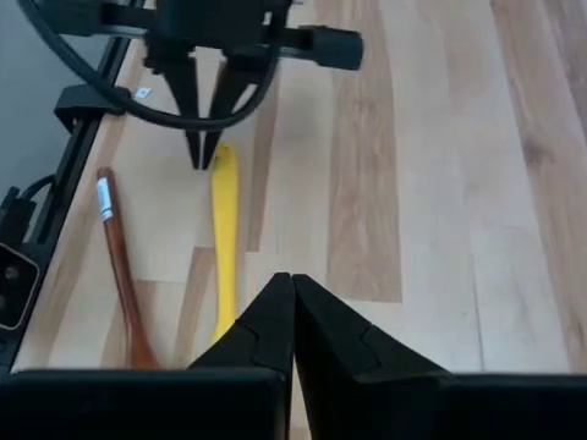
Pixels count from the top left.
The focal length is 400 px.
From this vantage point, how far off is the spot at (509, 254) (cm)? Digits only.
26.1

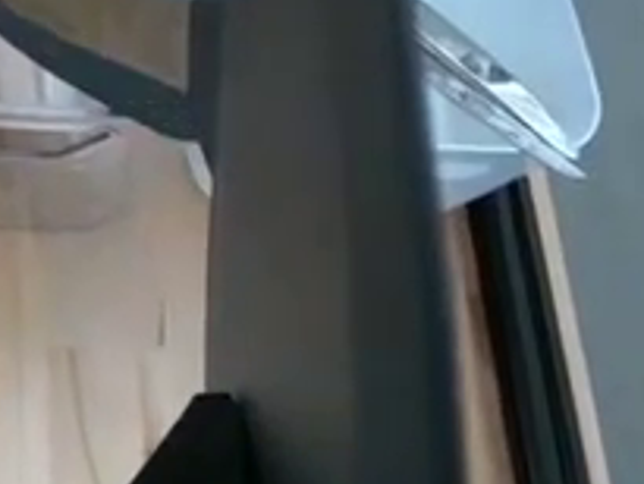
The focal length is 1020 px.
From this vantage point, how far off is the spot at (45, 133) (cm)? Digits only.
27.6

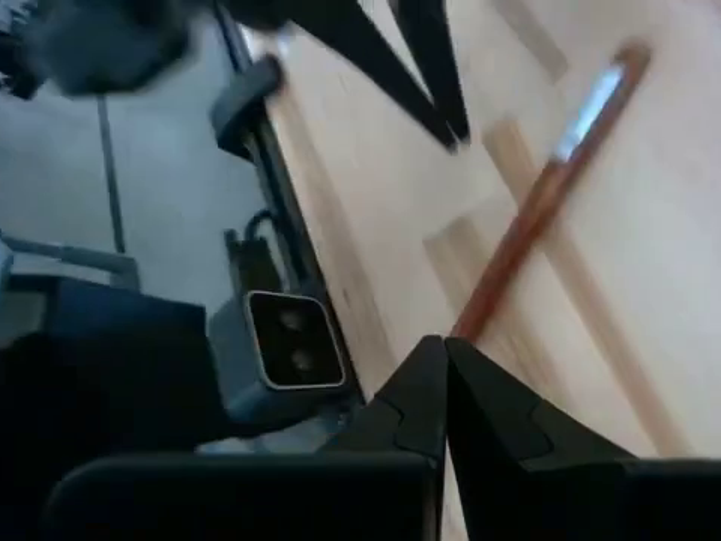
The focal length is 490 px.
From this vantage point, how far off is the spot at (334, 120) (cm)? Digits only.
26.0

